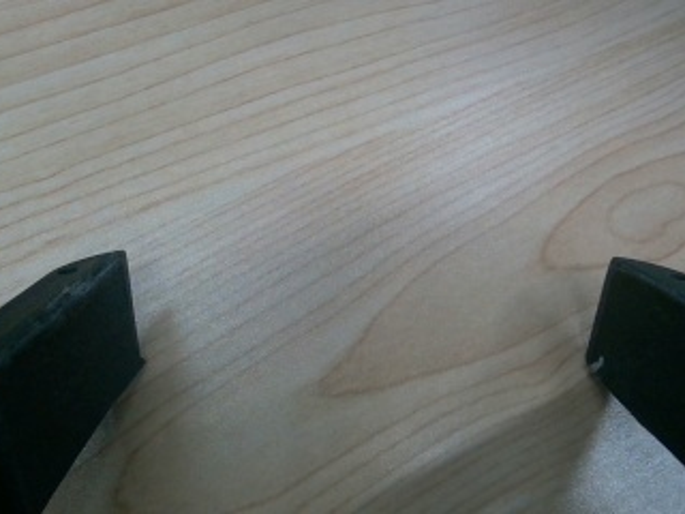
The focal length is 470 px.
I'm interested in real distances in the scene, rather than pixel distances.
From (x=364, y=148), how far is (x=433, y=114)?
0.072 feet

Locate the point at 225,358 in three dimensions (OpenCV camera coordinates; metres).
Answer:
(-0.024, 0.021, 0.096)

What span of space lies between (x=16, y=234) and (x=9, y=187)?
0.045 feet

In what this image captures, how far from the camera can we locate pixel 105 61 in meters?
0.127

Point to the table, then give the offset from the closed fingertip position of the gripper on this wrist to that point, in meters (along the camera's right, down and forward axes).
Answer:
(313,161), offset (-0.011, -0.031, 0.003)

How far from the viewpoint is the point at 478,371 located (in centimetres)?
9.8

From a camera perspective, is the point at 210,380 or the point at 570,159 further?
the point at 570,159

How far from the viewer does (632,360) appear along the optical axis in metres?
0.079

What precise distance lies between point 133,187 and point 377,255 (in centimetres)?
6.1

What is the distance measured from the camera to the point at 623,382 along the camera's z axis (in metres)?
0.081

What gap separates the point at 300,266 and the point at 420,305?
0.028m

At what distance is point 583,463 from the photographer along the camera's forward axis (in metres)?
0.093

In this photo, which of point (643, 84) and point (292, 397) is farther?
point (643, 84)

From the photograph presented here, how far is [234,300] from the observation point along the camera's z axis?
101 mm

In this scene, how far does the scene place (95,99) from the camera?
121 millimetres

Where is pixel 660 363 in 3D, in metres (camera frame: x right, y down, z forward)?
(0.049, 0.016, 0.074)

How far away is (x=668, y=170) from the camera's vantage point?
0.400ft
